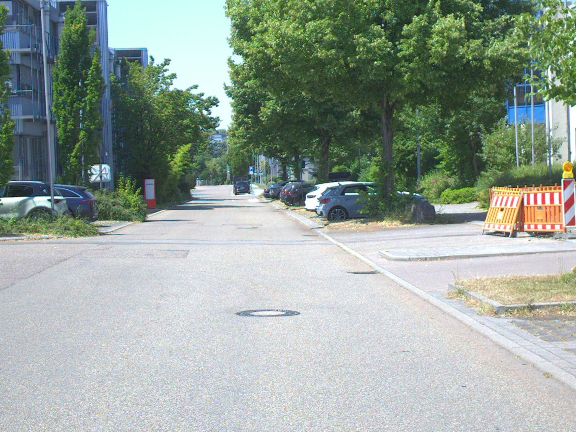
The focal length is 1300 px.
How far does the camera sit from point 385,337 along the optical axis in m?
13.8

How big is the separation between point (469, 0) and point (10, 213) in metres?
15.5

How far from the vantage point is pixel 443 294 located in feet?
59.5

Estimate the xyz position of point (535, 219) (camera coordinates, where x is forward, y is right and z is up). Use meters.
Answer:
(30.51, 5.80, -0.09)

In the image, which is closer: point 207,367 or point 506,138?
point 207,367

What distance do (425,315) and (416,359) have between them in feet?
12.9

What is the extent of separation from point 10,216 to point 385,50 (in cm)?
1216

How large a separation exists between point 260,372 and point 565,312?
483 centimetres

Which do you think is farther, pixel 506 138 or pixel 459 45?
pixel 506 138

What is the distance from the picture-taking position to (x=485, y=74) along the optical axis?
40.2 metres

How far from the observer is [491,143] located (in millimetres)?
60534

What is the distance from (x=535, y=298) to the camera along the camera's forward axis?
51.3 ft

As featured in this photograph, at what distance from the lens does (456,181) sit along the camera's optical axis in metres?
63.3

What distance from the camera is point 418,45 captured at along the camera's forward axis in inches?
1525

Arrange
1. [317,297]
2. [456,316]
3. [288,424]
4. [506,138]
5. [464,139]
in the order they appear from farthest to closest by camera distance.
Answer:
1. [464,139]
2. [506,138]
3. [317,297]
4. [456,316]
5. [288,424]

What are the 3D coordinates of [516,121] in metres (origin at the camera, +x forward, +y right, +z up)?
(50.99, 8.94, 3.66)

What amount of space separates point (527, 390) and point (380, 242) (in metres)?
23.0

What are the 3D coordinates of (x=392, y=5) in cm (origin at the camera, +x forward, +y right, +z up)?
(3955, 319, 635)

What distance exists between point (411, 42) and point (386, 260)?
595 inches

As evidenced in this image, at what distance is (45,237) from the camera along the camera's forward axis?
3743 cm

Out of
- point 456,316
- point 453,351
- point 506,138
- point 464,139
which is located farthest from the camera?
point 464,139

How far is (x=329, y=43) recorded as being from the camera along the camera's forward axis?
40715mm

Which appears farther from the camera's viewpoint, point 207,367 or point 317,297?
point 317,297
